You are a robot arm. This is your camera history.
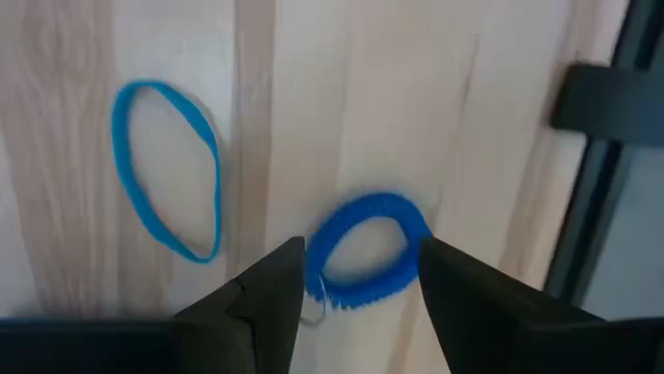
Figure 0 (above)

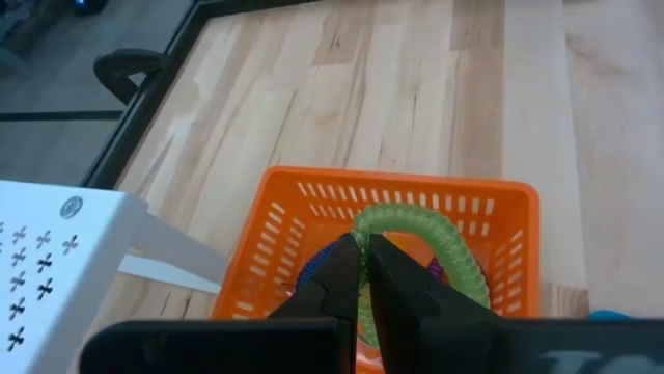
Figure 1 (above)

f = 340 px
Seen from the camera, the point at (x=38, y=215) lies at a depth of 0.131 m.
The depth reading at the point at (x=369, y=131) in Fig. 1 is 0.278 m.
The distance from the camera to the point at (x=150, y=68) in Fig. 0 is 0.125 m.
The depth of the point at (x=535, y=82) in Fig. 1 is 0.252 m.
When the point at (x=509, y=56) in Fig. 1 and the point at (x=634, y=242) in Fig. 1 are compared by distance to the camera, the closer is the point at (x=634, y=242) in Fig. 1.
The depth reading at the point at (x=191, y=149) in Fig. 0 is 0.134 m.
